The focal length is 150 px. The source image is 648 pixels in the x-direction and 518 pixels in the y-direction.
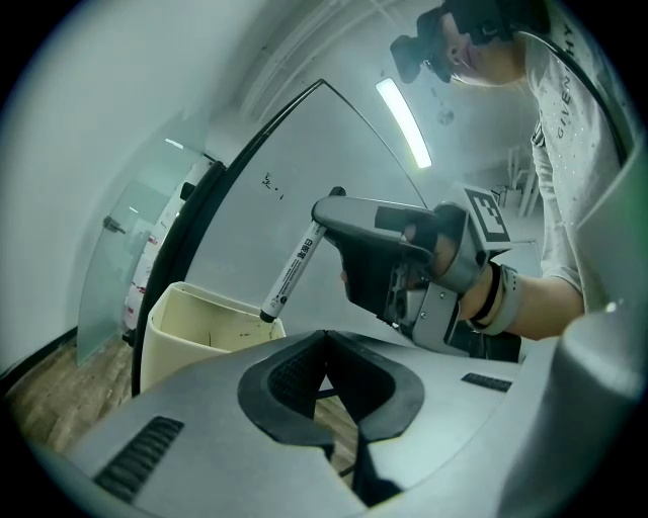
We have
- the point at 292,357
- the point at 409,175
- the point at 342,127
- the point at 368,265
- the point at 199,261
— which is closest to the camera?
the point at 292,357

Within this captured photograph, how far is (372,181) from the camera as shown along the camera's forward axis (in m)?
0.48

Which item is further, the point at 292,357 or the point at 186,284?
the point at 186,284

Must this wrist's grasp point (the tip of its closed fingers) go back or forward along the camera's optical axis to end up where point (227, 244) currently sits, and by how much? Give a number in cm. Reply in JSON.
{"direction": "forward", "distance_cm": 8.4}

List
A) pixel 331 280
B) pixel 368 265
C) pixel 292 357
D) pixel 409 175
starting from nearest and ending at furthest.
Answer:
1. pixel 292 357
2. pixel 368 265
3. pixel 331 280
4. pixel 409 175

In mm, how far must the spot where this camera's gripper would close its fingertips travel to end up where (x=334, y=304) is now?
209

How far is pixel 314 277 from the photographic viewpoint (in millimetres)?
287

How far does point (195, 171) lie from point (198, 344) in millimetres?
2686

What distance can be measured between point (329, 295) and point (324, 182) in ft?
0.83

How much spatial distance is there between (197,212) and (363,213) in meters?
0.21

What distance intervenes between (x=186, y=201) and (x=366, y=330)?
454 mm

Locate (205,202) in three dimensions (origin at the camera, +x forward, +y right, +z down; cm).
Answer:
(17.4, -16.5, -7.6)

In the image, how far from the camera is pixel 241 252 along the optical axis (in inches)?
8.13

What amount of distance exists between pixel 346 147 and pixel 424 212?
437mm

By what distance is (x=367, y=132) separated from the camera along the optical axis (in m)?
0.52

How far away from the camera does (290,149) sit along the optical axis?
27.7 cm

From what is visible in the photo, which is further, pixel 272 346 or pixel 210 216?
pixel 210 216

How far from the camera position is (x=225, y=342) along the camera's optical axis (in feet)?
0.44

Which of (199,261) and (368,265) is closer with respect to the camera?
(368,265)

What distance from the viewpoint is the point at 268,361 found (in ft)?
0.21

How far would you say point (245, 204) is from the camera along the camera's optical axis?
0.705 ft

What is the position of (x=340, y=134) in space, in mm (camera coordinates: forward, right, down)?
(399, 51, -386)

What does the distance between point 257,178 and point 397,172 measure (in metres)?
0.71

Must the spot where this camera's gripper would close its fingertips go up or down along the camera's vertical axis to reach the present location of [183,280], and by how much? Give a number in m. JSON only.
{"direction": "up", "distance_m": 0.024}

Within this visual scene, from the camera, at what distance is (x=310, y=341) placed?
8.8 cm

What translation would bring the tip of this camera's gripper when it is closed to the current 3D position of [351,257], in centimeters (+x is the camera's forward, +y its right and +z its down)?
(3.5, 1.8, -5.3)

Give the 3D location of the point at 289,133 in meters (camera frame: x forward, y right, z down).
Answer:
(0.278, -0.078, -0.275)
